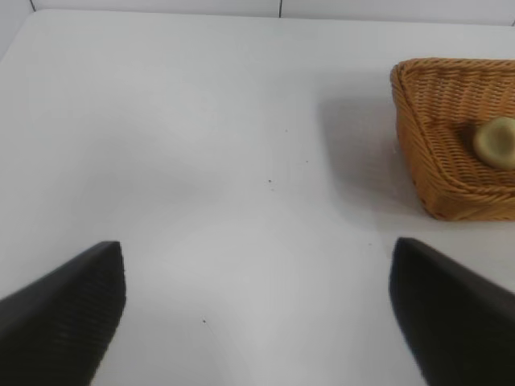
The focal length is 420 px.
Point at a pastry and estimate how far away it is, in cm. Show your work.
Location: (495, 143)
Endpoints: (493, 119), (493, 166)
Span in pixels = 166 − 119 = 47 px
Actual span ≈ 5.4 cm
Depth = focal length × actual span ÷ span in pixels = 420 × 5.4 ÷ 47 = 48.3 cm
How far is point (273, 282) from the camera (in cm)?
38.4
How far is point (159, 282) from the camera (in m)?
0.38
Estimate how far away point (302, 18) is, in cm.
67.4
